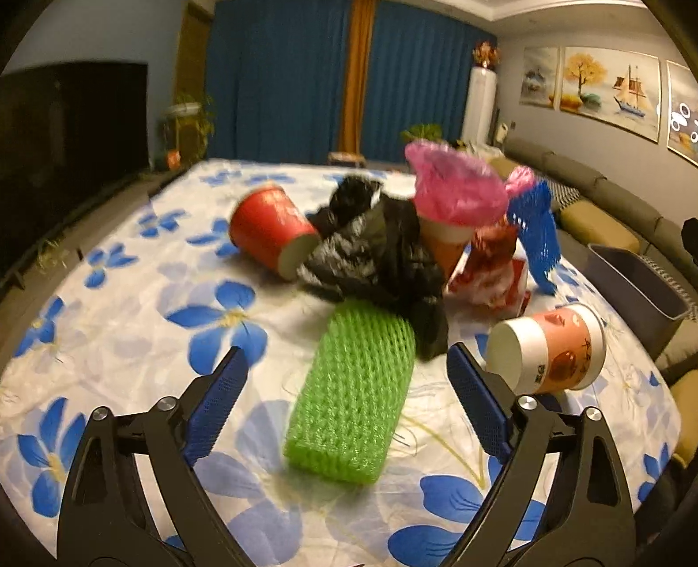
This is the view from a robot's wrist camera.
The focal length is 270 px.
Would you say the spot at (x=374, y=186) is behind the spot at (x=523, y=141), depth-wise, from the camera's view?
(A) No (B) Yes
(A) No
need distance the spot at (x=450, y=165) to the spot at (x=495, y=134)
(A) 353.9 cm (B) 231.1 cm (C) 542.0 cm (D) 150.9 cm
(A) 353.9 cm
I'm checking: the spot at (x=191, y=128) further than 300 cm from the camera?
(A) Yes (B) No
(B) No
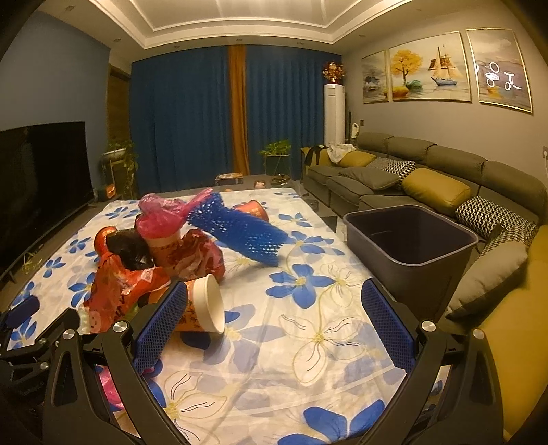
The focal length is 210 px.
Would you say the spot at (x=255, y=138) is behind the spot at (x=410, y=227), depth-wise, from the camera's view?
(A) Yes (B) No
(A) Yes
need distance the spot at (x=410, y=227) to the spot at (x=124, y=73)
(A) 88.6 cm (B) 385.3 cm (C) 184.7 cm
(B) 385.3 cm
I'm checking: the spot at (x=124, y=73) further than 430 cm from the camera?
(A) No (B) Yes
(A) No
